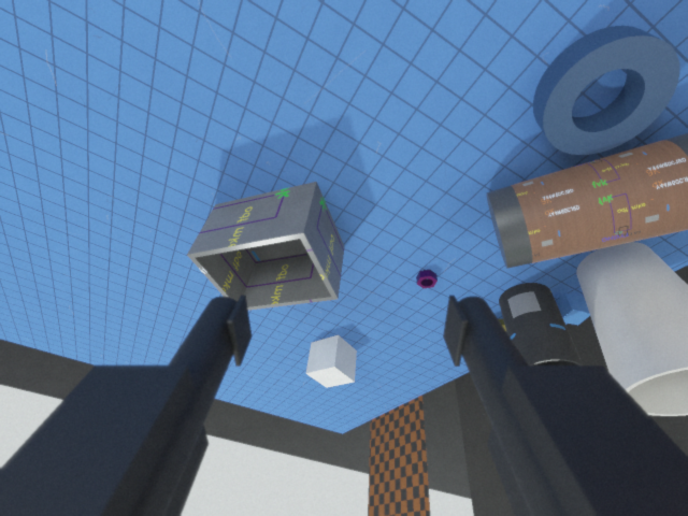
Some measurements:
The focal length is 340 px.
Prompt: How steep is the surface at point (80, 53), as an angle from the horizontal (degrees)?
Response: 0°

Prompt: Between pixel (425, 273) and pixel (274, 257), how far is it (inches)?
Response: 5.3 inches

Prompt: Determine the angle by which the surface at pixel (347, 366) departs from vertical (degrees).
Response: 0°

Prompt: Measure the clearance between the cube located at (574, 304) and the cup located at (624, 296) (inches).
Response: 0.5 inches

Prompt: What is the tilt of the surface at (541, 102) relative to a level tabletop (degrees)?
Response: 89°

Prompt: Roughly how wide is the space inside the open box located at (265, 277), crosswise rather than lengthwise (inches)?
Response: 2.4 inches

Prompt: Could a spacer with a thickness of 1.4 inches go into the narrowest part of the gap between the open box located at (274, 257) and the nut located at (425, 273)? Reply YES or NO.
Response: YES

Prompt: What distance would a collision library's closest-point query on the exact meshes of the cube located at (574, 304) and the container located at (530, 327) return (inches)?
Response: 0.2 inches

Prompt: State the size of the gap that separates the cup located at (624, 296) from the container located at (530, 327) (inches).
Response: 0.6 inches

